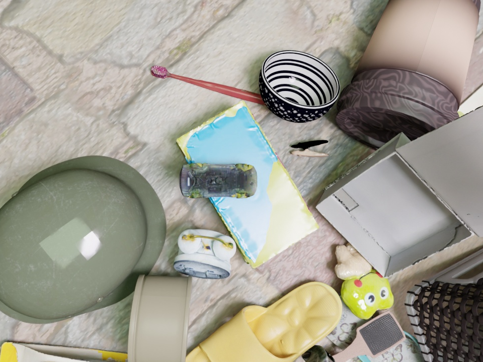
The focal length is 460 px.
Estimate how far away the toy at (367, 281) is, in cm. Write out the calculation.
Edges: (335, 247), (392, 305)
Actual span across the line of sight ≈ 12.6 cm
Apparent span = √((392 − 335)² + (305 − 247)²) = 81 px
Distance = focal length × actual span ÷ apparent span = 460 × 12.6 ÷ 81 = 71.6 cm
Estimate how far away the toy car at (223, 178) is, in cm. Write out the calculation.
Edges: (179, 180), (257, 180)
Actual span across the line of sight ≈ 10.6 cm
Apparent span = 257 − 179 = 78 px
Distance = focal length × actual span ÷ apparent span = 460 × 10.6 ÷ 78 = 62.5 cm
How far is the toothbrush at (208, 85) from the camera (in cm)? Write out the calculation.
Edges: (150, 69), (262, 99)
Actual span across the line of sight ≈ 17.8 cm
Apparent span = √((262 − 150)² + (99 − 69)²) = 116 px
Distance = focal length × actual span ÷ apparent span = 460 × 17.8 ÷ 116 = 70.6 cm
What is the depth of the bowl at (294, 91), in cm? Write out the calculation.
Edges: (259, 86), (340, 86)
Actual span across the line of sight ≈ 12.2 cm
Apparent span = 340 − 259 = 81 px
Distance = focal length × actual span ÷ apparent span = 460 × 12.2 ÷ 81 = 69.3 cm
